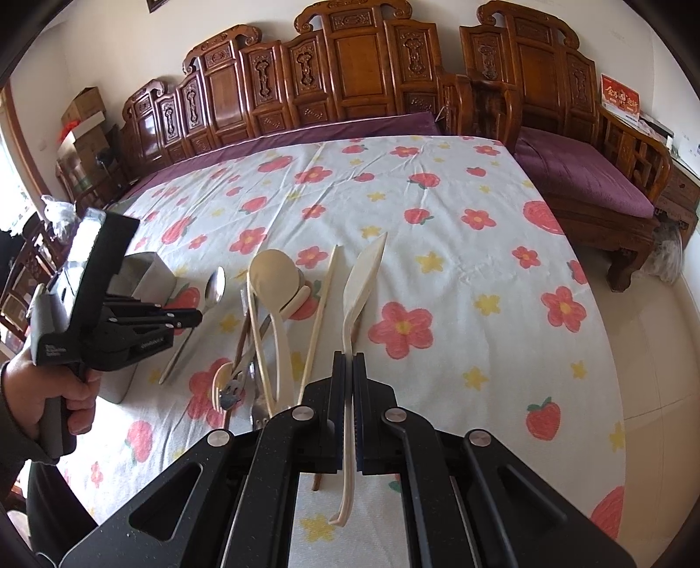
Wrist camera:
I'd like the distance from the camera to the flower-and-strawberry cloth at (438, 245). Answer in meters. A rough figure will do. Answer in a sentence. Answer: The depth at the flower-and-strawberry cloth at (438, 245) is 0.29 m.
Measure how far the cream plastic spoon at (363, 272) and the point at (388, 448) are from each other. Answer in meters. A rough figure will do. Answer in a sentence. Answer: The Euclidean distance from the cream plastic spoon at (363, 272) to the point at (388, 448) measures 0.12 m.
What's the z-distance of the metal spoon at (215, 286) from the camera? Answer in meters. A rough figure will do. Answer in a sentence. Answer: The metal spoon at (215, 286) lies at roughly 0.27 m from the camera.
